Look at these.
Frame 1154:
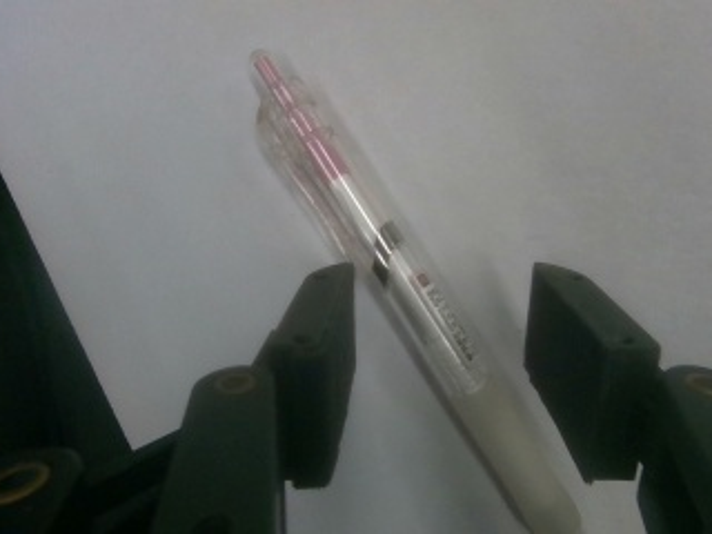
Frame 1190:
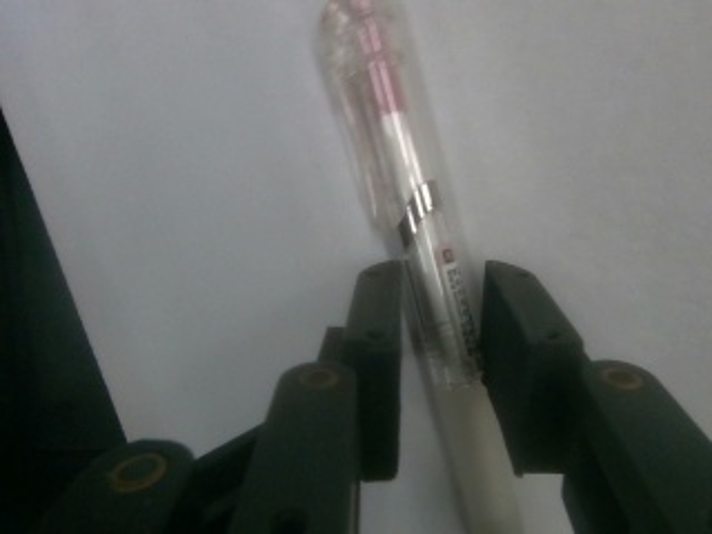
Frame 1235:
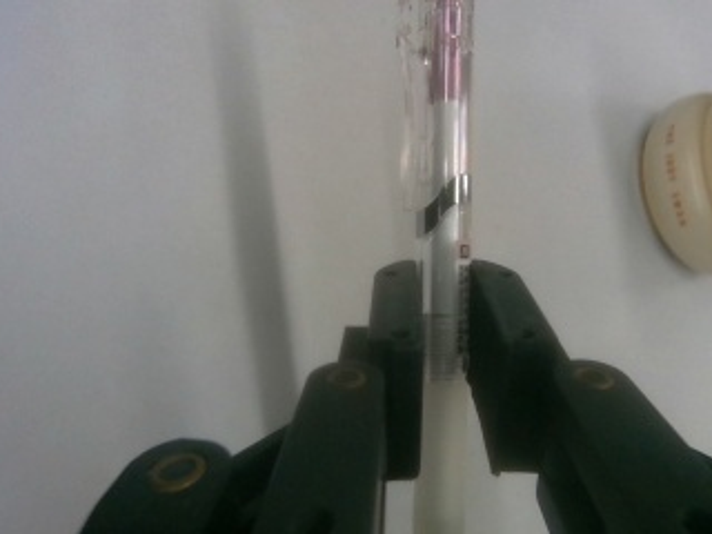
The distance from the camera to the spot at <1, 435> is 116 millimetres.
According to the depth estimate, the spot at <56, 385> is 122 millimetres from the camera.
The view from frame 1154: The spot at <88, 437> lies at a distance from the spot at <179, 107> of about 88 millimetres.
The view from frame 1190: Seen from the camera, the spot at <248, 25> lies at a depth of 110 millimetres.
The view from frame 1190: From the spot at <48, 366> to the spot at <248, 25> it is 93 millimetres.
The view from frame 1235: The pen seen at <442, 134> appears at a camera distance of 81 millimetres.
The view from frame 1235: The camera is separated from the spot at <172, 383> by 133 millimetres.
